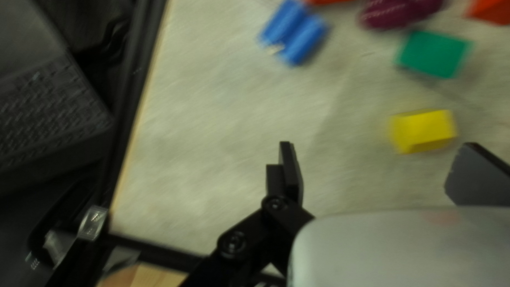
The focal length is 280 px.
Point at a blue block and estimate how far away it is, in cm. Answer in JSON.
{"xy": [309, 34], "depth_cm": 21.9}
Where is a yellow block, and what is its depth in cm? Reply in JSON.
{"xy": [424, 131], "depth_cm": 26.1}
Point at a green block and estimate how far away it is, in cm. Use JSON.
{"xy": [433, 54], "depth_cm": 22.3}
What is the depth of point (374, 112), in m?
0.286
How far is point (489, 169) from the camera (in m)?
0.124
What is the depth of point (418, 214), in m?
0.080
